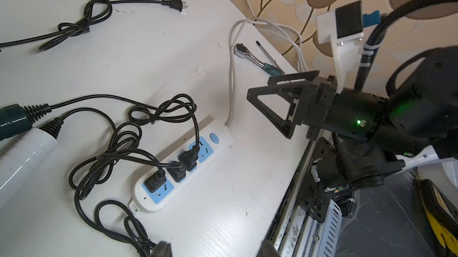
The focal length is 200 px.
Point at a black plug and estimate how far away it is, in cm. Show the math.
Location: (154, 181)
Edge pixels: (148, 188), (164, 172)
Size in the image = √((164 - 148)² + (188 - 172)²) = 23 px
Real size ≈ 3.0 cm
Depth = focal length × real size / size in the image = 200 × 3.0 / 23 = 26.1 cm
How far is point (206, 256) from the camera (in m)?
0.30
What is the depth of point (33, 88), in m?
0.29
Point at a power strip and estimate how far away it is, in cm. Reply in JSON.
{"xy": [148, 202], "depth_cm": 27.3}
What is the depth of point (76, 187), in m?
0.25
